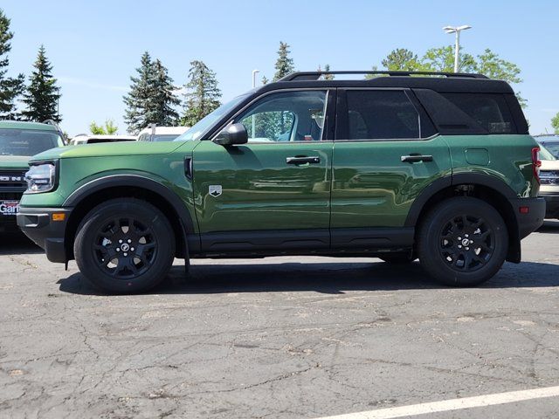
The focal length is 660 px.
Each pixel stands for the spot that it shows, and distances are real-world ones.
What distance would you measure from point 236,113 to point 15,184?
436 centimetres

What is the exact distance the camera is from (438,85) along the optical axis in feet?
20.9

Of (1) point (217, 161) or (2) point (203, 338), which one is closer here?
(2) point (203, 338)

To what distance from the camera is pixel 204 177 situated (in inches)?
228

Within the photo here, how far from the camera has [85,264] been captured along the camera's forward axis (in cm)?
568

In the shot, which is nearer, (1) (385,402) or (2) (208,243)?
(1) (385,402)

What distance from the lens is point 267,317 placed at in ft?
16.3

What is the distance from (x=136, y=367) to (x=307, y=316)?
5.35 feet

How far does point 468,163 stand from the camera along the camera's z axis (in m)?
6.14

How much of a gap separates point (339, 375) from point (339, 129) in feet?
9.83

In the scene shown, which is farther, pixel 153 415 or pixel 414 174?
pixel 414 174

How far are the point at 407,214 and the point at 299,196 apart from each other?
1.05 meters

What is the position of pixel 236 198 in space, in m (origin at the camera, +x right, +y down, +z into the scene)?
(-0.38, -0.10, 5.84)

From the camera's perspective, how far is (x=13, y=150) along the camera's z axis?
398 inches

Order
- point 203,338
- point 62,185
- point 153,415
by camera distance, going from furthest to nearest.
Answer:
point 62,185 → point 203,338 → point 153,415

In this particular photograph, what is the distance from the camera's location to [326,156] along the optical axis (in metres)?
5.96

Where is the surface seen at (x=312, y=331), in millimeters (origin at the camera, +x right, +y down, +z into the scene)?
(228, 847, 4559)

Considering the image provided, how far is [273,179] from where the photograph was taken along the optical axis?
587 centimetres

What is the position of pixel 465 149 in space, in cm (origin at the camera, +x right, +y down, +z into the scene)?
(176, -56, 618)

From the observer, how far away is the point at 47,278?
6.73m

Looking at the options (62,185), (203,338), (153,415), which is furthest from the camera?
(62,185)

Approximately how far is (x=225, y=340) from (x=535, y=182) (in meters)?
3.67

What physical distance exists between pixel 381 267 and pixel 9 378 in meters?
4.80
